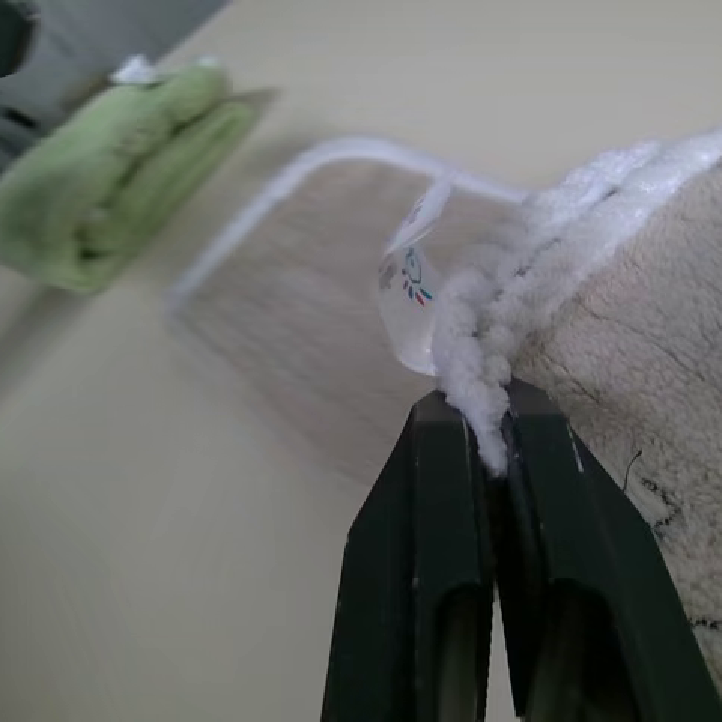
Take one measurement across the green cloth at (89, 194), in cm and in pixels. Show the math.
Actual size ≈ 16.2 cm
Endpoints: (16, 268), (216, 68)
Apparent size = √((216 − 16)² + (268 − 68)²) = 283 px
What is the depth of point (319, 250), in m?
0.242
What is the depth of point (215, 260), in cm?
27.7
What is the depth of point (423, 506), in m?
0.064
